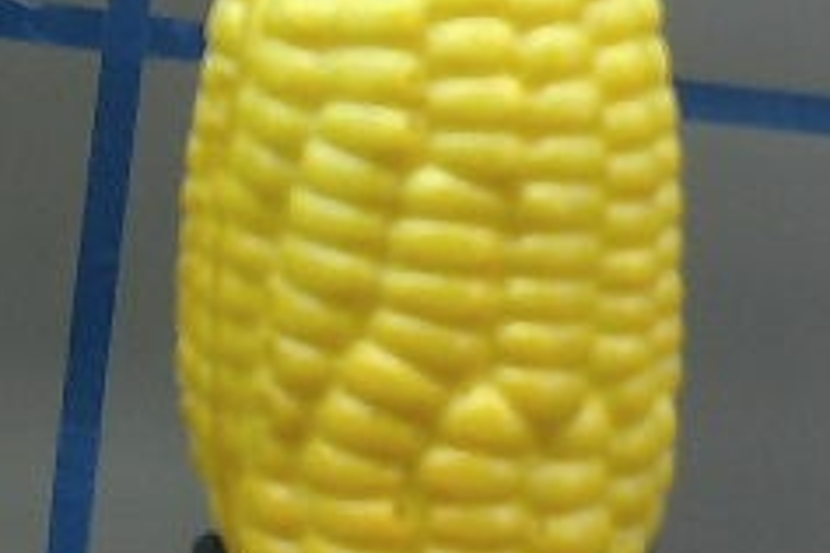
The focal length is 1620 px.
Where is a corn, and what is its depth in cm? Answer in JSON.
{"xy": [432, 334], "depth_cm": 12.3}
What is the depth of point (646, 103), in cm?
12.6
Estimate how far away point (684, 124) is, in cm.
39.1
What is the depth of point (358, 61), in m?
0.121
